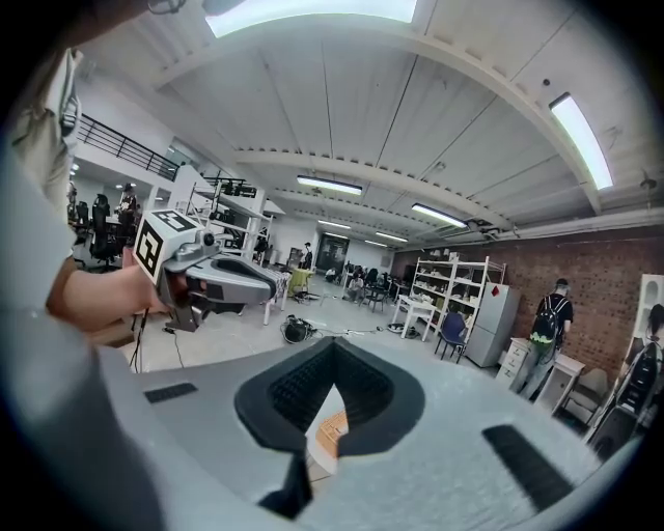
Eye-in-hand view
### If you measured from the camera, would the point at (273,179) or the point at (362,300) be closer?
the point at (273,179)

### I'd like to know which is nearer the camera: the point at (341,192) or the point at (337,287).
the point at (341,192)

### is the point at (422,263) nearer to camera compared to the point at (311,326)
(Y/N)
N

